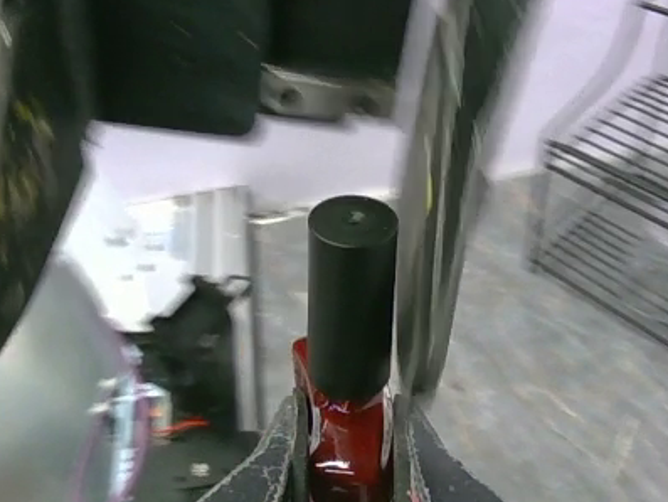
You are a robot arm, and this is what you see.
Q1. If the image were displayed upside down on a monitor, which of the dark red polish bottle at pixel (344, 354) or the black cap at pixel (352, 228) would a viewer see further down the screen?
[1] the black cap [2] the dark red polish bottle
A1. 1

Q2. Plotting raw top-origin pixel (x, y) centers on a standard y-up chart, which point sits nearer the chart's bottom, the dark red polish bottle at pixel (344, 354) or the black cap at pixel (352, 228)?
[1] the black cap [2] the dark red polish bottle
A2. 1

